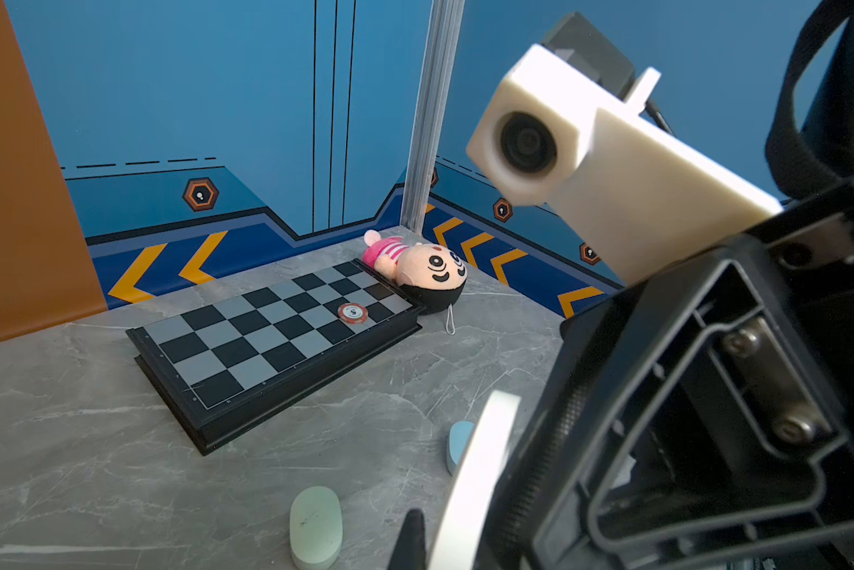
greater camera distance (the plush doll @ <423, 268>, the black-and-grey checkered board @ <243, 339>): plush doll
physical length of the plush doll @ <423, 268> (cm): 15.5
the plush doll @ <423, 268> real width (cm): 7.5
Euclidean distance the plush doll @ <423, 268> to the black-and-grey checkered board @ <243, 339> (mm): 253
